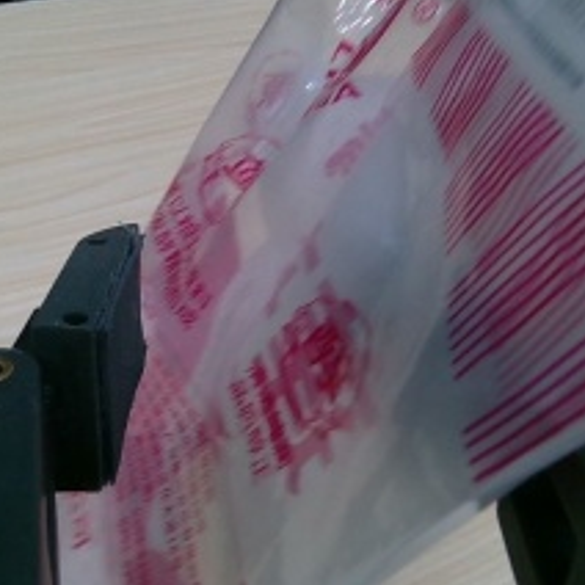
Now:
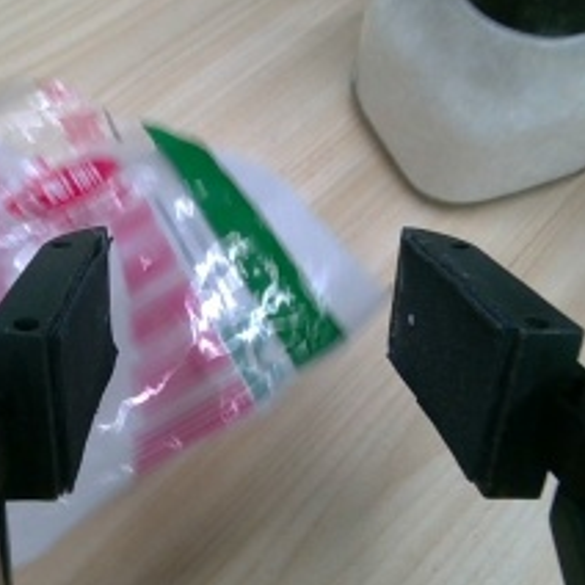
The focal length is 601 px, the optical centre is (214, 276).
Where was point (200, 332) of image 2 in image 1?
out of view
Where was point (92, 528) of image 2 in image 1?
out of view
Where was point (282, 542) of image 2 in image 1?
out of view
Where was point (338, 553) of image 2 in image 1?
out of view
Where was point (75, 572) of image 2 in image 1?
out of view
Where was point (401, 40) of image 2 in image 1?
out of view
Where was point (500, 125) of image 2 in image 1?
out of view
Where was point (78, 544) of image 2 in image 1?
out of view
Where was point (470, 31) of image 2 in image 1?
out of view
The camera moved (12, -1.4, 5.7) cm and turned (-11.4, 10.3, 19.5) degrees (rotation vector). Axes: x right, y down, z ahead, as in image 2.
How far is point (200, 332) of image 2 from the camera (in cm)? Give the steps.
In image 1: out of view, so can't triangulate
Depth by eye: about 13.2 cm
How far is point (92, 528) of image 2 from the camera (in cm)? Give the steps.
In image 1: out of view, so can't triangulate
Depth by eye: about 14.4 cm
